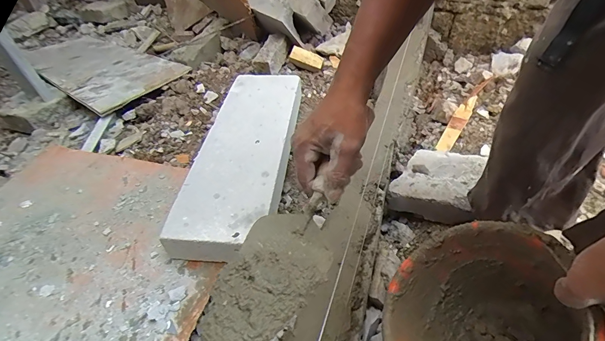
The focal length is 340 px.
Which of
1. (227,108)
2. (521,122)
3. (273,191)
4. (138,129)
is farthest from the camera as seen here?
(138,129)

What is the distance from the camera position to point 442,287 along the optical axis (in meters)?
0.512

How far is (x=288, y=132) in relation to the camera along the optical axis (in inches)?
32.52

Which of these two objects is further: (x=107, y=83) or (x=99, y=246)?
(x=107, y=83)

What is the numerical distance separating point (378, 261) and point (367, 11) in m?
0.546

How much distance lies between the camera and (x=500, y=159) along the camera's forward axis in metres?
0.523

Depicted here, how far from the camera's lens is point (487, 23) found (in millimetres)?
1191

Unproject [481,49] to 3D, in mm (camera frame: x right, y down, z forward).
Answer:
(674, -455, 1267)

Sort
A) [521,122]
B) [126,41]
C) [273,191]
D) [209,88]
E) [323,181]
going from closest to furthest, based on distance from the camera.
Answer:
[323,181]
[521,122]
[273,191]
[209,88]
[126,41]

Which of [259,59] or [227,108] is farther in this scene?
[259,59]

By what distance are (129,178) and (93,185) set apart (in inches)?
3.32

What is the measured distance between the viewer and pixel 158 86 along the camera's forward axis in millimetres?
1169

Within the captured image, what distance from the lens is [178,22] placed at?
155.8 cm

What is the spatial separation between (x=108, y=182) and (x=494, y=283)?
841mm

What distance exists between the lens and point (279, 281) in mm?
299

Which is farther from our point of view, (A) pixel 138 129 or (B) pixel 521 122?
(A) pixel 138 129

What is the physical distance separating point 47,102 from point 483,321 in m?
1.362

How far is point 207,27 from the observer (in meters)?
1.440

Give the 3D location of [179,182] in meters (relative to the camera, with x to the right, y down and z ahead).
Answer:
(-0.305, 0.030, 0.834)

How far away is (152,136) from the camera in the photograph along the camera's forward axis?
99.2 cm

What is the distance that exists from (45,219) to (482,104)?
127.4 cm

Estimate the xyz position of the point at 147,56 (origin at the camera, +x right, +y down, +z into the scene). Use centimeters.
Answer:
(-62.3, -46.1, 135.6)

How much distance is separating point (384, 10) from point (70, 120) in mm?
1146
